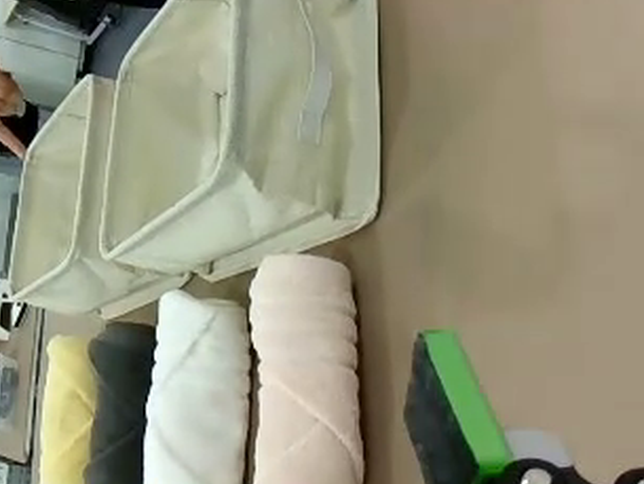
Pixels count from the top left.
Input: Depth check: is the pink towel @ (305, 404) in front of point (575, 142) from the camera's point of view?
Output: No.
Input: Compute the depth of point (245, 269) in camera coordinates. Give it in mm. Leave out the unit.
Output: 699
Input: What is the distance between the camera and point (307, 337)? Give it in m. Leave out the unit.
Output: 0.525
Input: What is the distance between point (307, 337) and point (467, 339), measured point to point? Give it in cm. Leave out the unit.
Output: 11.3
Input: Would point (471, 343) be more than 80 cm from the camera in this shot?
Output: No.
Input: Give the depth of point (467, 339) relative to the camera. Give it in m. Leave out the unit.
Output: 0.474
